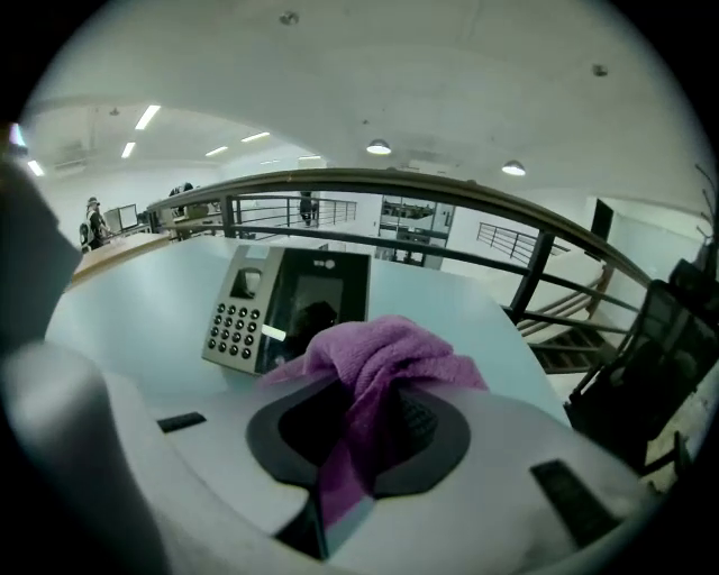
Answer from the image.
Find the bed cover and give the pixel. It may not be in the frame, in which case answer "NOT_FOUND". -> NOT_FOUND
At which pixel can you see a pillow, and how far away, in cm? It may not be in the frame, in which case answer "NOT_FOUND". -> NOT_FOUND
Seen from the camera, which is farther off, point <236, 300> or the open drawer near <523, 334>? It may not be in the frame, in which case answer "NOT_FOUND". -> NOT_FOUND
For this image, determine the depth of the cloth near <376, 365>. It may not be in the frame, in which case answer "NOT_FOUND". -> About 8.7 centimeters.
